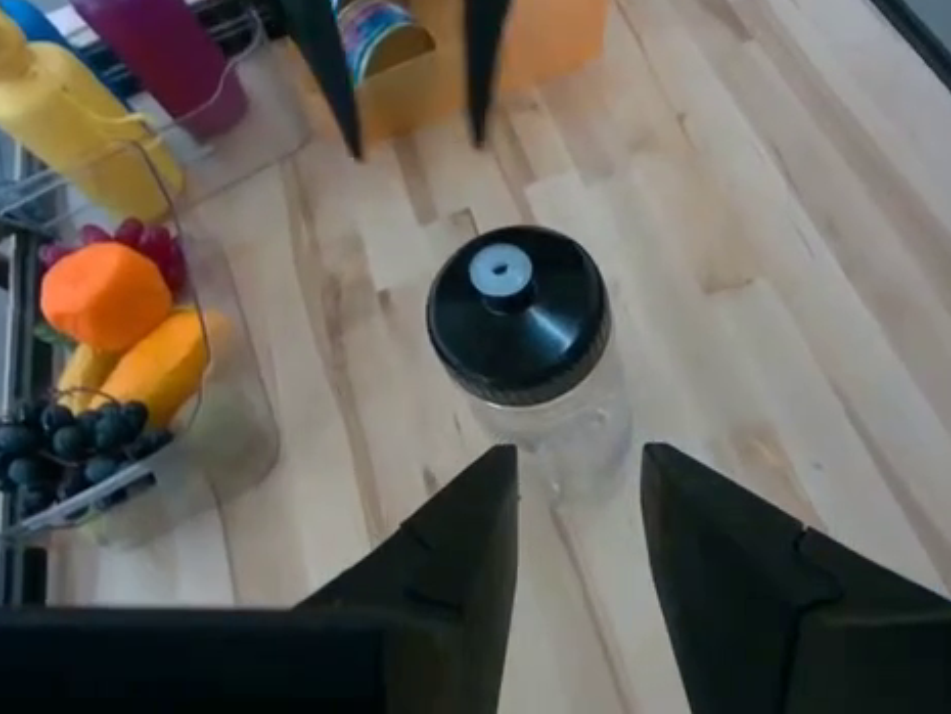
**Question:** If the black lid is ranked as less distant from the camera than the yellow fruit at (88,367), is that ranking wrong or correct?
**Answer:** correct

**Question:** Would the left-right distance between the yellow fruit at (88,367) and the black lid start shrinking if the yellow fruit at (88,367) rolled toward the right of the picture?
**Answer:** yes

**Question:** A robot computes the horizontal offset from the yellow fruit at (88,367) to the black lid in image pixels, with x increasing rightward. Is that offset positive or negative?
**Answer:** positive

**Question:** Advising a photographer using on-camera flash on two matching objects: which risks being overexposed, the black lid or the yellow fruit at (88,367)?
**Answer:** the black lid

